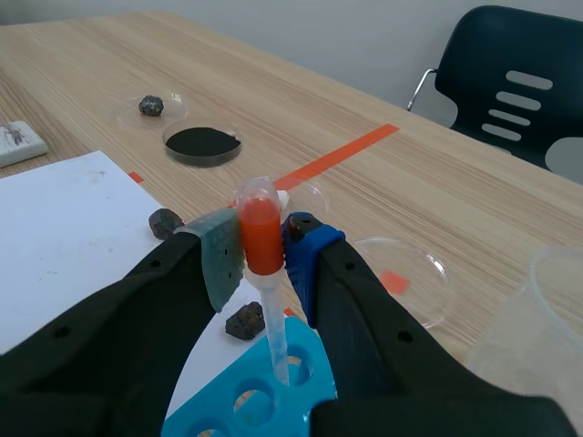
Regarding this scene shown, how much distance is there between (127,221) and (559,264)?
31.3 cm

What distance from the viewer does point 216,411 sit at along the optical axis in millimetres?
138

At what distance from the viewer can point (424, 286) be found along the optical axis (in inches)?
11.24

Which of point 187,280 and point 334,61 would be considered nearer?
point 187,280

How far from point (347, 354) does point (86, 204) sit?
31.6 cm

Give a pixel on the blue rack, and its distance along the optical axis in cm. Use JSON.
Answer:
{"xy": [264, 401], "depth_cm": 14.4}

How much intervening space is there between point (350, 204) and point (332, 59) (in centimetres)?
87.0

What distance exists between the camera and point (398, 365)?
57mm

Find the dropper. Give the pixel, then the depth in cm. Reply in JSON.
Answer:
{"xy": [260, 236], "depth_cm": 10.5}

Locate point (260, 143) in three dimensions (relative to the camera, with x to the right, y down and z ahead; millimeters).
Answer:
(-44, -87, 424)

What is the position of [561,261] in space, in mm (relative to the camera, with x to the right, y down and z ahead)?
(143, 25, 190)

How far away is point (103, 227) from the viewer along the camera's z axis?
0.981 ft

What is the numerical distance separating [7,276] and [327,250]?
0.274m

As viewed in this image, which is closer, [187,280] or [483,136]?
[187,280]

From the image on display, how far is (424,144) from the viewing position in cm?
46.2

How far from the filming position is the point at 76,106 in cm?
45.0

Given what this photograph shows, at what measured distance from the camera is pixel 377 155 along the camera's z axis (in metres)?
0.429

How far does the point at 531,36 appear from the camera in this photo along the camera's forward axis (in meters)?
0.880

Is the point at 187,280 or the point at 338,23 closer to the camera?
the point at 187,280
